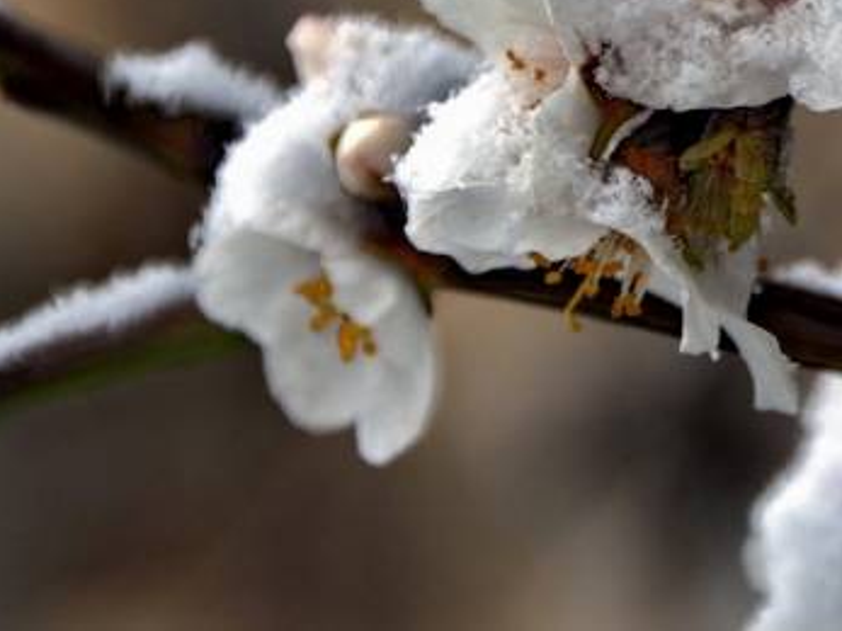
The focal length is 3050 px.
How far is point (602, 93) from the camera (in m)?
0.204
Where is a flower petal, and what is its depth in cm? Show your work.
Position in the image: (501, 175)
Opposite edges: (411, 236), (595, 112)
Apparent size = sqrt((595 - 411)^2 + (236 - 112)^2) = 222 px
Actual size: about 1.5 cm
Depth = focal length * actual size / apparent size = 3050 * 1.5 / 222 = 20.6 cm
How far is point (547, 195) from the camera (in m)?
0.203
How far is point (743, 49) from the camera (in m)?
0.203
